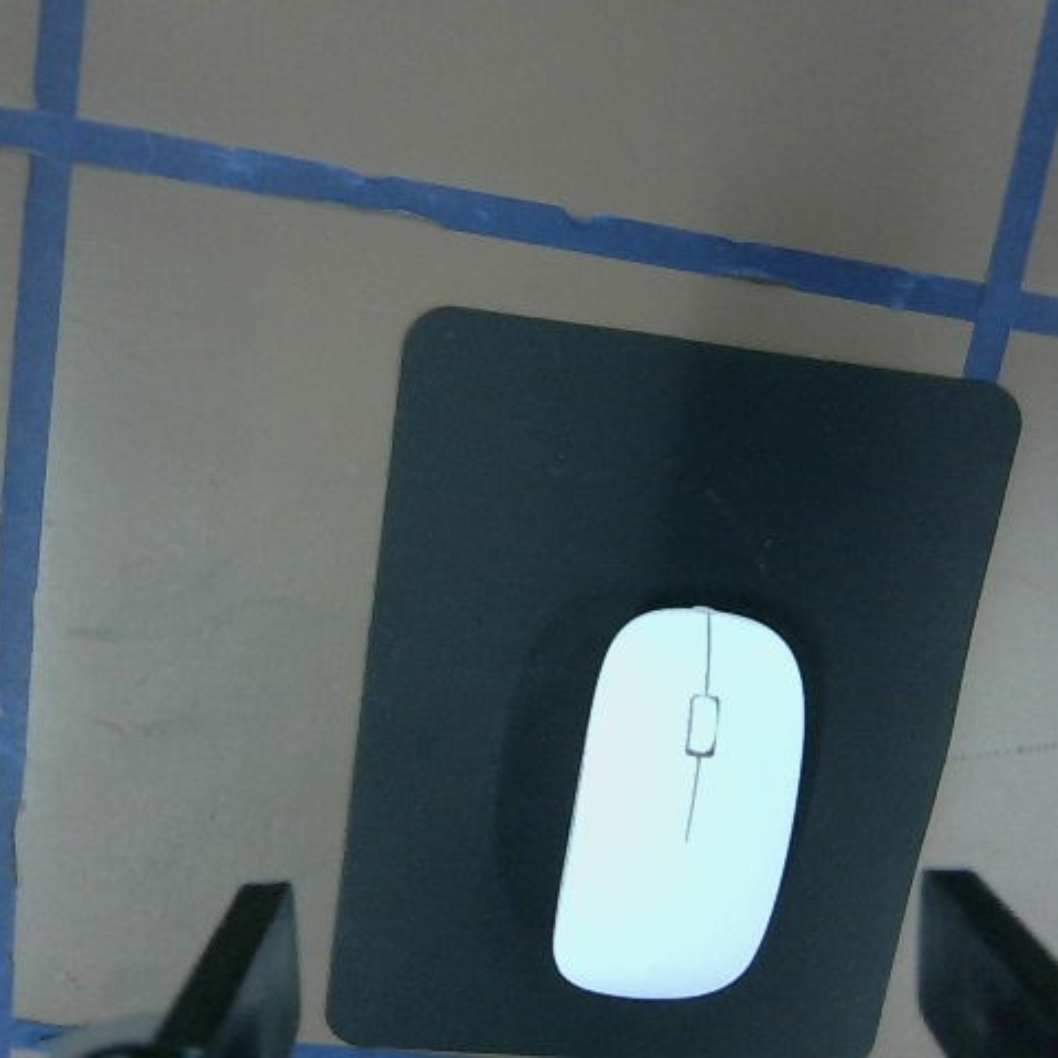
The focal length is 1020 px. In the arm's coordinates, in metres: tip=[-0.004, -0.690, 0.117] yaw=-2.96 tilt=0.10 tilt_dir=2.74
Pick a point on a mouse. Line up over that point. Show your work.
Mouse: pixel (693, 739)
Where the gripper would land: (535, 683)
Gap right in the image ≈ 0.041 m
Gap up in the image ≈ -0.015 m
Image right, in the arm's axes = (cos(yaw), sin(yaw)) = (cos(-2.96), sin(-2.96)) = (-0.984, -0.181)
Image up, in the arm's axes = (-sin(yaw), cos(yaw)) = (0.181, -0.984)
Move = gap right × image right + gap up × image up = 0.041 × (-0.984, -0.181) + (-0.015) × (0.181, -0.984) = (-0.043, 0.007) m
Goal = tip + move = (-0.004, -0.690) + (-0.043, 0.007) = (-0.047, -0.683) m
Length of the move = √((-0.043)² + 0.007²) = 0.044 m
Lined up to begin with (within 0.02 m)? 0.044 ≥ 0.02, so no
